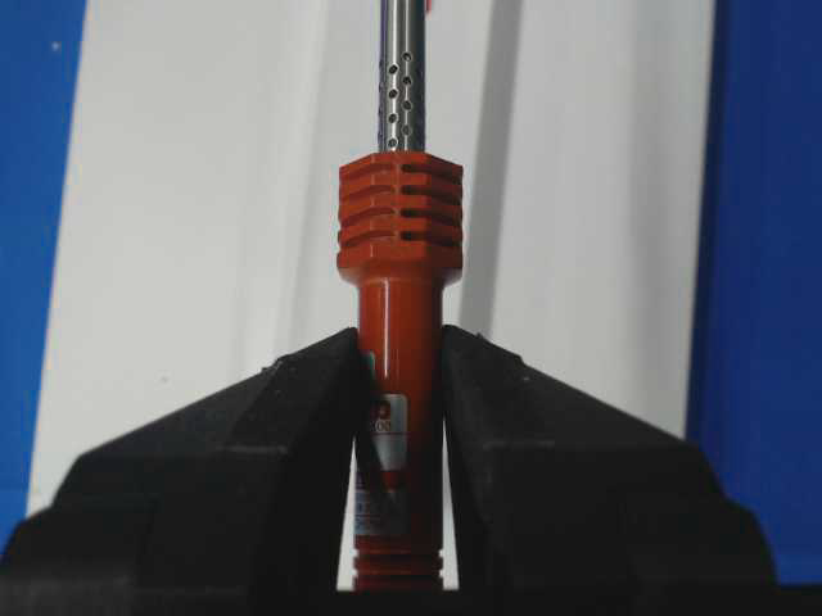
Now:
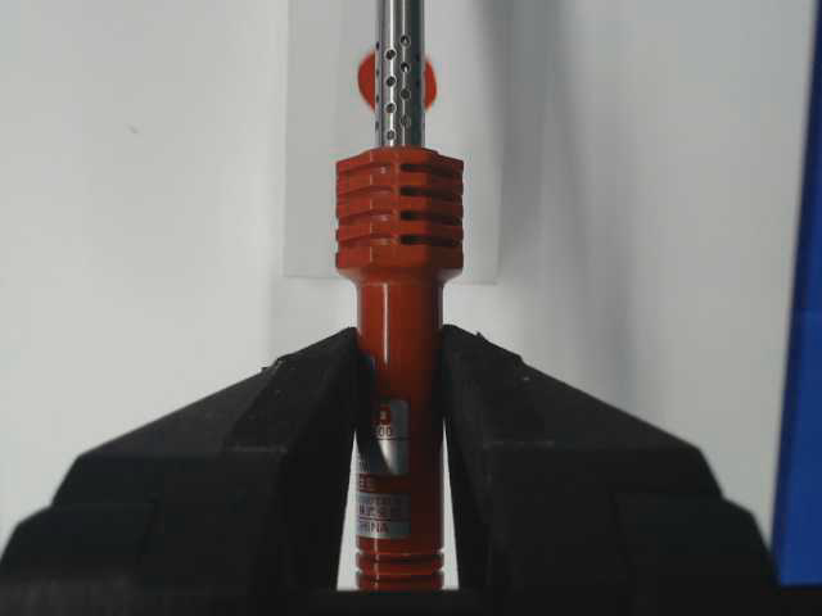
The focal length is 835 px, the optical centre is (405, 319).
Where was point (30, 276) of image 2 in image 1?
hidden
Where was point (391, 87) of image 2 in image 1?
moved
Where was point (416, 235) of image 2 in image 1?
moved
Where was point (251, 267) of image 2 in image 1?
hidden
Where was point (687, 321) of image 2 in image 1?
hidden
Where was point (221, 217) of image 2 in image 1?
hidden
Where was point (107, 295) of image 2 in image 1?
hidden
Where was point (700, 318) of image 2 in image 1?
hidden
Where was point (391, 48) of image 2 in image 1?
moved
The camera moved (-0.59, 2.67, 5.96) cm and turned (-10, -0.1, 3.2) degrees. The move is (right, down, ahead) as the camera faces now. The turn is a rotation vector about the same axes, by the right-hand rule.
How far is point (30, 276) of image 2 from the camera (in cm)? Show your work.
Same point in image 1: hidden, so can't triangulate
Depth by eye: about 23.0 cm
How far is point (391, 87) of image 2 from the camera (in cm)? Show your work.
Same point in image 1: it moved, so can't triangulate
Depth by eye: about 15.7 cm
